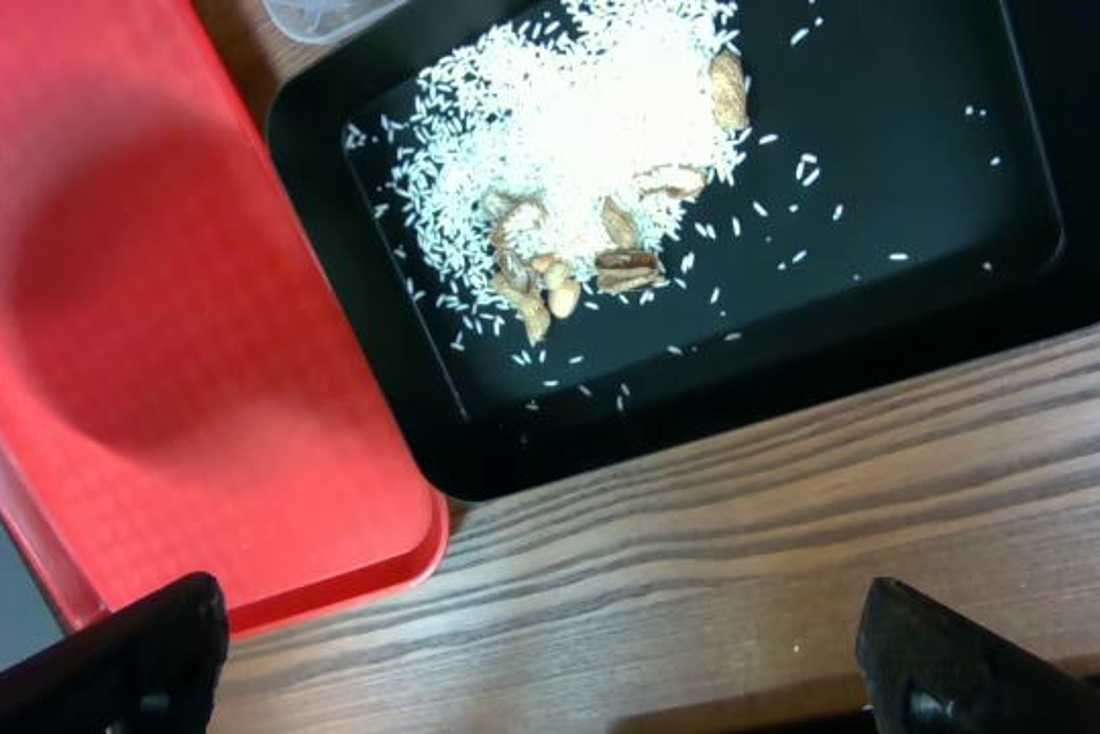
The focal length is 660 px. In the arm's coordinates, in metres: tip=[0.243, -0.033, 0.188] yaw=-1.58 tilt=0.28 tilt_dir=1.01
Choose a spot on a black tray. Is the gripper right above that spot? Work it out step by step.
Black tray: at (1029, 235)
Where the gripper would land: (656, 322)
Error right in the picture ≈ 0.131 m
Error up in the picture ≈ 0.039 m
Picture right, in the arm's axes = (cos(yaw), sin(yaw)) = (cos(-1.58), sin(-1.58)) = (-0.009, -1.000)
Picture up, in the arm's axes = (-sin(yaw), cos(yaw)) = (1.000, -0.009)
Move = error right × picture right + error up × picture up = 0.131 × (-0.009, -1.000) + 0.039 × (1.000, -0.009) = (0.038, -0.131) m
Target = tip + move = (0.243, -0.033) + (0.038, -0.131) = (0.281, -0.164) m
Length of the move = √(0.038² + (-0.131)²) = 0.136 m
Lined up (within 0.02 m)? 0.136 ≥ 0.02, so no
